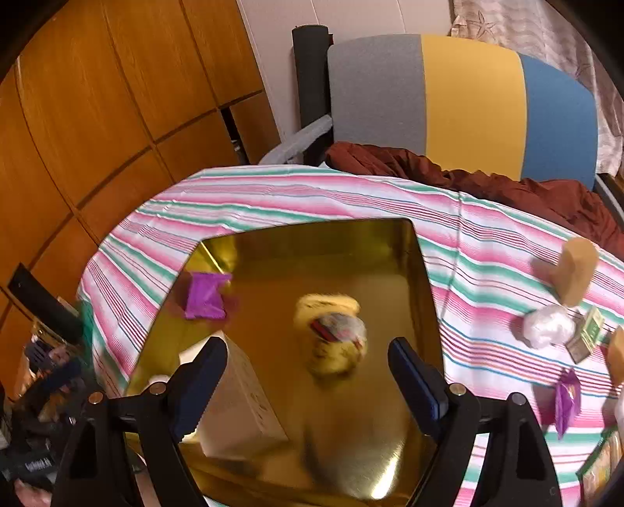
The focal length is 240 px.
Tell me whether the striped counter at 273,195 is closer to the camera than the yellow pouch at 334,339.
nope

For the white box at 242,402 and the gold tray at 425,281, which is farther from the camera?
the gold tray

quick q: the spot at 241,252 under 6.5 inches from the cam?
nope

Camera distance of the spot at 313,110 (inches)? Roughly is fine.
35 inches

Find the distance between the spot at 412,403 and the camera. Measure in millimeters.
80 millimeters

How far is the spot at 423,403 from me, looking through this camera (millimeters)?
71 millimeters

